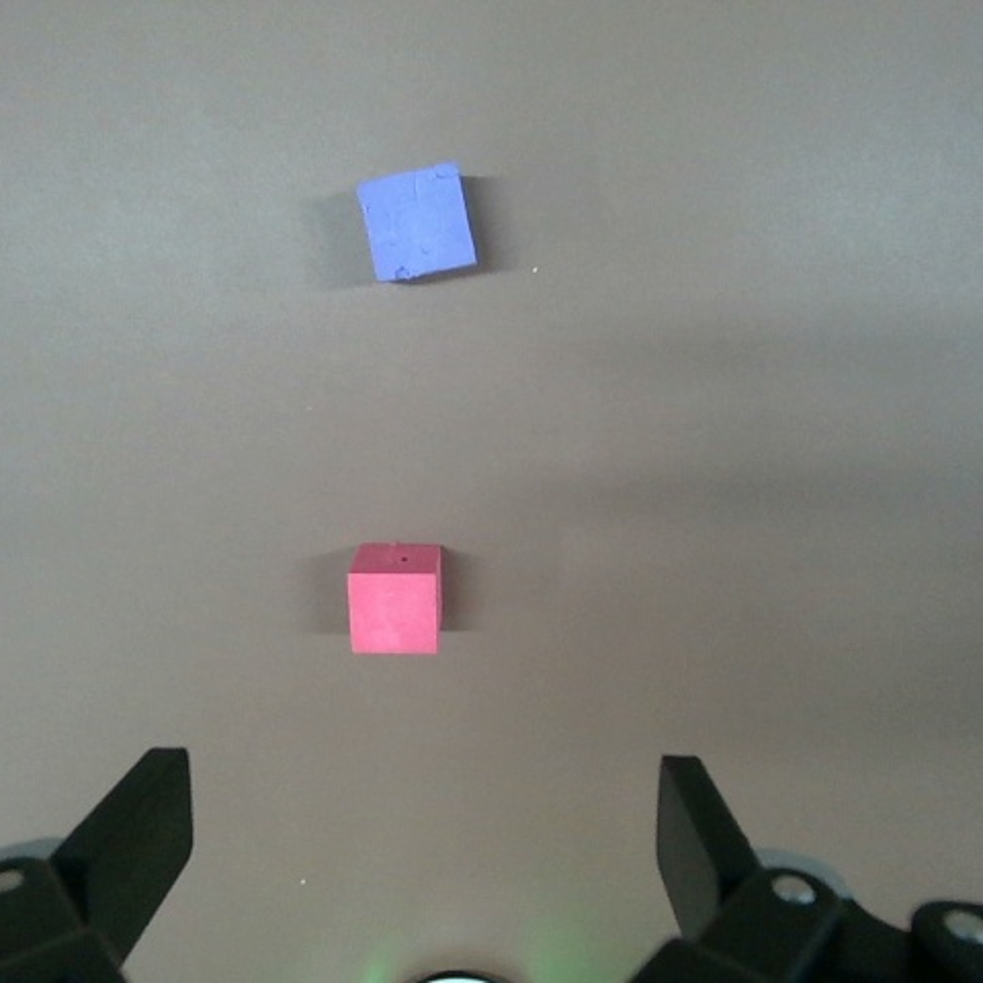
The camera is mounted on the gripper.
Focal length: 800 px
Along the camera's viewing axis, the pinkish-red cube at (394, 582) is 534 millimetres out.
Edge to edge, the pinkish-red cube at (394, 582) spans 61 millimetres.
